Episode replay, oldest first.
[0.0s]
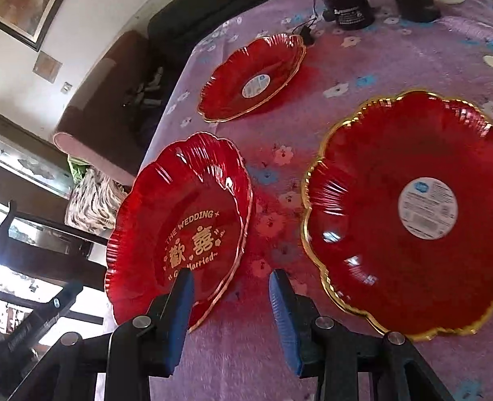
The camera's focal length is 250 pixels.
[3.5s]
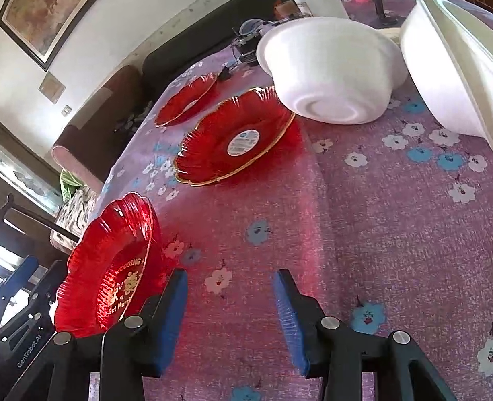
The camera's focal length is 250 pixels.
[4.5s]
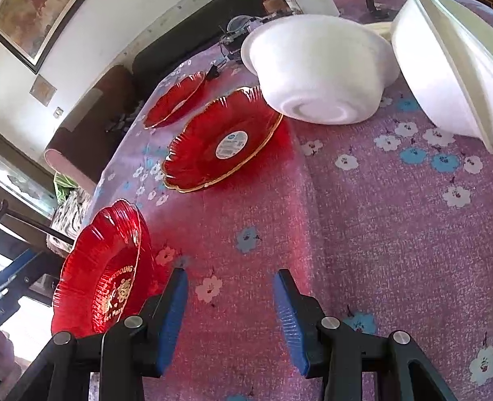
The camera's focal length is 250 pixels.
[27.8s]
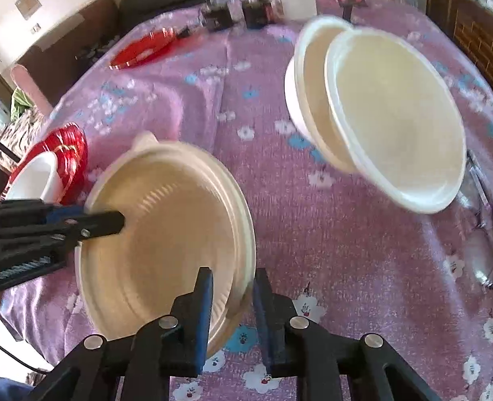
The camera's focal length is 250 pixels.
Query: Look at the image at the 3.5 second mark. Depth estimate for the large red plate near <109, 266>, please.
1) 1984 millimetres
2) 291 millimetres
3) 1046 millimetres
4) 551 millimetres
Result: 2
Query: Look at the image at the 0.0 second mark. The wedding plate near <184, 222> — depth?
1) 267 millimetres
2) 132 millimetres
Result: 1
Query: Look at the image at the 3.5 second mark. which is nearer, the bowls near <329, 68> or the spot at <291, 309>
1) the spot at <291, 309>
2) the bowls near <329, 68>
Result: 1
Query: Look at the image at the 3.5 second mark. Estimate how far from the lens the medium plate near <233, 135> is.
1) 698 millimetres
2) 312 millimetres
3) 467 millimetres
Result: 2
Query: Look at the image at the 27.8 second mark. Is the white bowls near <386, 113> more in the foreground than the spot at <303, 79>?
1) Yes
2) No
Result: 2
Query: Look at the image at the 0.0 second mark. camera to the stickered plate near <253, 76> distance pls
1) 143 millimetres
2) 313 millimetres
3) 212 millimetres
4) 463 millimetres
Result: 2
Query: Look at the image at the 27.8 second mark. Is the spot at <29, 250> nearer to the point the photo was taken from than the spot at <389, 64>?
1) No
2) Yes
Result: 2
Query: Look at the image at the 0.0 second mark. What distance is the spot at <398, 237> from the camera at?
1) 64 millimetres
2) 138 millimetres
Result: 2
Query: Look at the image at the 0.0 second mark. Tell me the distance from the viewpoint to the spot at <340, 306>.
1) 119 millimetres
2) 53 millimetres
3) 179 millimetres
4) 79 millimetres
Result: 1
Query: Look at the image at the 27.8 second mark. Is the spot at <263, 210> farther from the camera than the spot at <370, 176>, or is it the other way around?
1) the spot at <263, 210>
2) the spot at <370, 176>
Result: 1
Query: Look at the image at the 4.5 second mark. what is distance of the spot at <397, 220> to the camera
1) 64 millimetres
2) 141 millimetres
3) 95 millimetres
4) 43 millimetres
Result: 2
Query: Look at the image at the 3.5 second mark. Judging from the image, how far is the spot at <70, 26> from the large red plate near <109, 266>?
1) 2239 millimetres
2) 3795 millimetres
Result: 1
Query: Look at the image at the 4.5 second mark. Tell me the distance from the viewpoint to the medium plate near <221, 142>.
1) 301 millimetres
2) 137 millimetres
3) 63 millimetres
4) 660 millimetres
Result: 1
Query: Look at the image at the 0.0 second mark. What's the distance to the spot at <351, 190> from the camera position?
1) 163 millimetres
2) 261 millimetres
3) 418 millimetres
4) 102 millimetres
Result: 1
